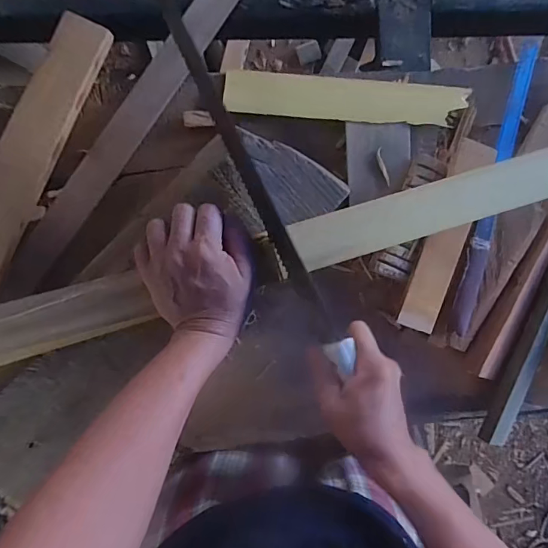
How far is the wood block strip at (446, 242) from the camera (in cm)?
46.9
